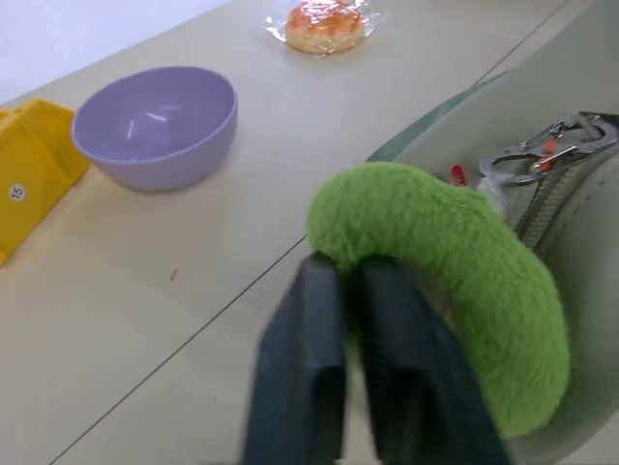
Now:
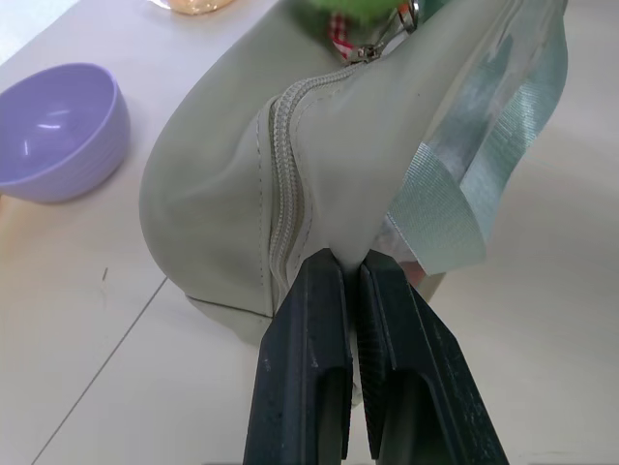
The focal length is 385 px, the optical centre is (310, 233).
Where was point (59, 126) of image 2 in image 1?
[166, 120]
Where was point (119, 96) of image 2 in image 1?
[236, 107]
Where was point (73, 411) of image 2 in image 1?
[113, 411]
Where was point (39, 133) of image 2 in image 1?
[144, 121]
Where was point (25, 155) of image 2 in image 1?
[127, 139]
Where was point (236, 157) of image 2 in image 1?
hidden
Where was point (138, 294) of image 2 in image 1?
[207, 304]
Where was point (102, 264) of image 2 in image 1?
[174, 264]
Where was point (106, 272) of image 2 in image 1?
[177, 273]
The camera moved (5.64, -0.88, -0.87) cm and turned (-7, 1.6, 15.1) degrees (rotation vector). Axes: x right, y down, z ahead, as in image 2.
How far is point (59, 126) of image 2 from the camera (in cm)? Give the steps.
Same point in image 1: (166, 120)
Lens distortion: small
Corrected for the turn = (166, 120) rotated by (7, -1.6, -15.1) degrees = (116, 112)
Disparity in x = 116 − 59 = 57 px
Pixels from centre = 116 − 310 = -194 px
Depth = (focal length × move right − pixels from centre × move ahead) ÷ disparity = (385 × 5.64 − (-194) × (-0.87)) ÷ 57 = (2171.4 − 168.78) ÷ 57 = 2002.62 ÷ 57 = 35.1 cm
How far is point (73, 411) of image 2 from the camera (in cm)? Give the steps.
Same point in image 1: (113, 411)
Lens distortion: small
Corrected for the turn = (113, 411) rotated by (7, -1.6, -15.1) degrees = (156, 403)
Disparity in x = 156 − 73 = 83 px
Pixels from centre = 156 − 310 = -154 px
Depth = (focal length × move right − pixels from centre × move ahead) ÷ disparity = (385 × 5.64 − (-154) × (-0.87)) ÷ 83 = (2171.4 − 133.98) ÷ 83 = 2037.42 ÷ 83 = 24.5 cm
